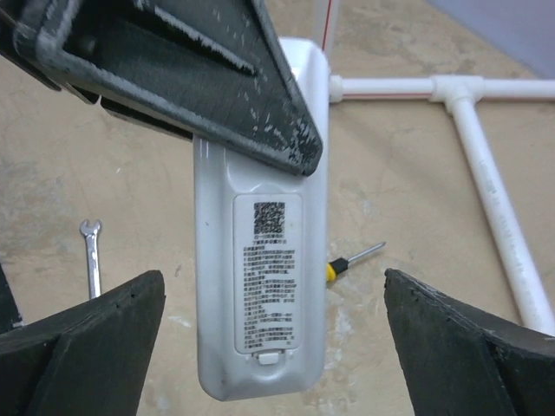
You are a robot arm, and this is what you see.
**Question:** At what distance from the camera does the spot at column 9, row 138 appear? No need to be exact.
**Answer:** 18 inches

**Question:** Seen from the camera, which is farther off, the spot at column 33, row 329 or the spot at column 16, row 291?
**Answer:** The spot at column 16, row 291

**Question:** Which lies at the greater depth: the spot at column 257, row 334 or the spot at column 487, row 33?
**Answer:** The spot at column 487, row 33

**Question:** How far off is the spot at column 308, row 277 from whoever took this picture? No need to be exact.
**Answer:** 5 inches

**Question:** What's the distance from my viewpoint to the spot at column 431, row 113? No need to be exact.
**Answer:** 19 inches

